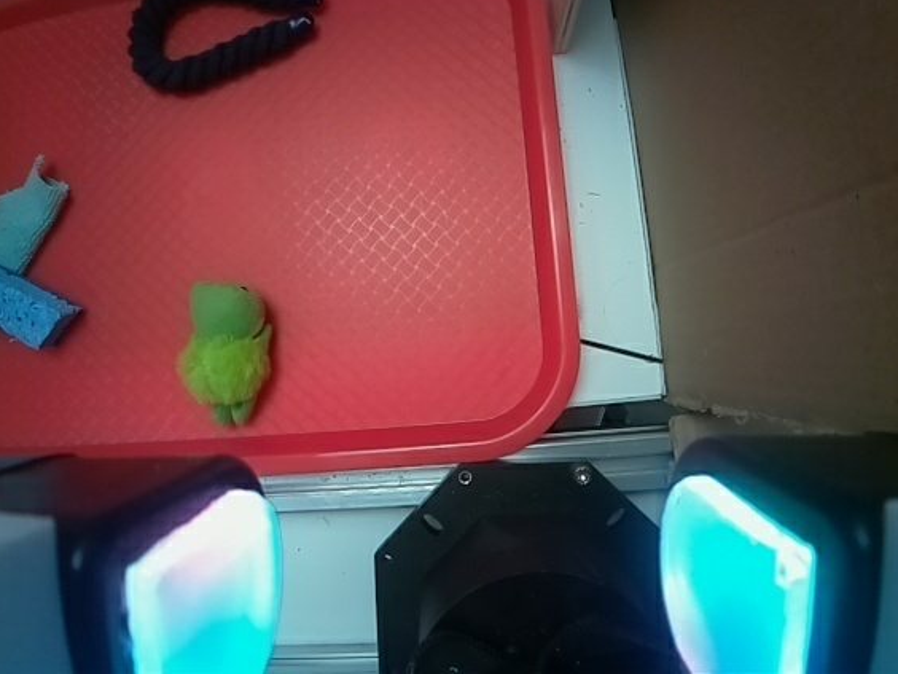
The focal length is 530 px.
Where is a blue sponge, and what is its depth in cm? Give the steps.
Location: (18, 309)
Edges: (2, 330), (27, 279)
Span in the image = √((27 - 2)² + (330 - 279)²) = 57 px
True span ≈ 3.2 cm
Distance from the camera = focal length × true span / span in the image = 530 × 3.2 / 57 = 29.8 cm
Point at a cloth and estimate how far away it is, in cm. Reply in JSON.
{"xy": [15, 225], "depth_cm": 28.9}
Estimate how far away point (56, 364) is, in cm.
29.0
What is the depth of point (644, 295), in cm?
28.7
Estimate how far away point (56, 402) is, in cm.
28.8
